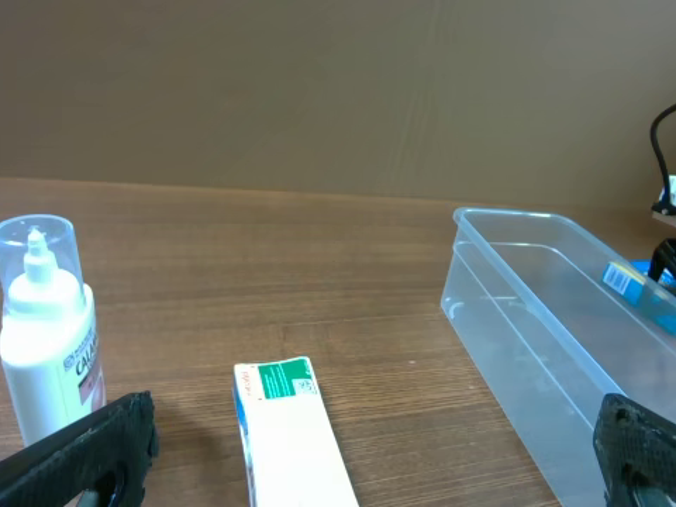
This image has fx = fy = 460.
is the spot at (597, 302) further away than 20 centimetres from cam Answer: Yes.
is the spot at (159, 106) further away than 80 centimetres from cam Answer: No.
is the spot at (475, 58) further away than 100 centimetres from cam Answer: No.
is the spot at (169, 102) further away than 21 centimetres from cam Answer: Yes.
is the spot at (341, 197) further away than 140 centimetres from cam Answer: No.
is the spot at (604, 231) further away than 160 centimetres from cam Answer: No.
